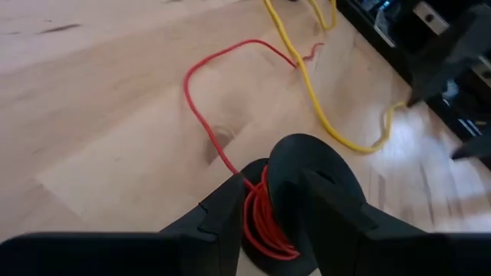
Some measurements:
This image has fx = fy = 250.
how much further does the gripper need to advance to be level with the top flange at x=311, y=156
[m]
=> 0.015 meters more.
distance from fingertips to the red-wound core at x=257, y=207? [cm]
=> The gap is 1.2 centimeters.
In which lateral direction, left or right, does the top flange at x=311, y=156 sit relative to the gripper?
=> I'd say right.
